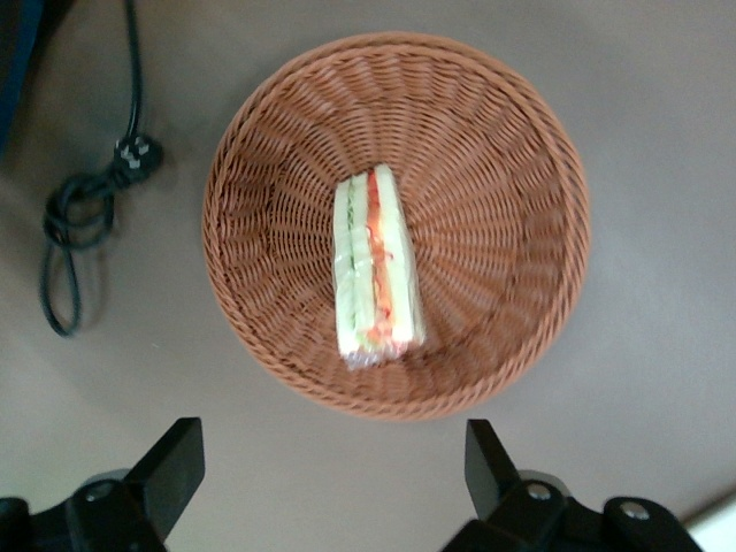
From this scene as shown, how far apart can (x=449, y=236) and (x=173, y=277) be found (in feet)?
0.861

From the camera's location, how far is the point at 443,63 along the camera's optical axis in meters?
0.311

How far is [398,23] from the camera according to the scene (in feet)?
1.146

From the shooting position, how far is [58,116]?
0.405m

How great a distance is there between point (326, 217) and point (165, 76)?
0.188 meters

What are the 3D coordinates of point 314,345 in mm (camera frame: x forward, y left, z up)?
(396, 50, -56)

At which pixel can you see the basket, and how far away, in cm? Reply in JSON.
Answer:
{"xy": [523, 150], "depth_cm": 32.9}

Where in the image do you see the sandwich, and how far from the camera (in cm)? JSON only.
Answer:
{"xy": [375, 267], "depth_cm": 29.9}

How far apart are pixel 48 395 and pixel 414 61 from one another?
0.495m

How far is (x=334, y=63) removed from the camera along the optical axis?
0.319 metres

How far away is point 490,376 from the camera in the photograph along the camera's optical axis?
34.4 centimetres

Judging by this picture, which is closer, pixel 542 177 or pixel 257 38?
pixel 542 177

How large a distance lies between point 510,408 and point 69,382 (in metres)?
0.450

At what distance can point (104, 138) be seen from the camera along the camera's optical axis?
1.326 feet

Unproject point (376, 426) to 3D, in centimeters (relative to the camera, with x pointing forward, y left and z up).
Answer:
(42.8, -0.5, -13.8)

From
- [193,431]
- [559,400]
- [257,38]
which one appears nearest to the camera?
[193,431]

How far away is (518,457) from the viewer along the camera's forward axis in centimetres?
41.5

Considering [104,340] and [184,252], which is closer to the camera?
[184,252]

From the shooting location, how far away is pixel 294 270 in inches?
15.65
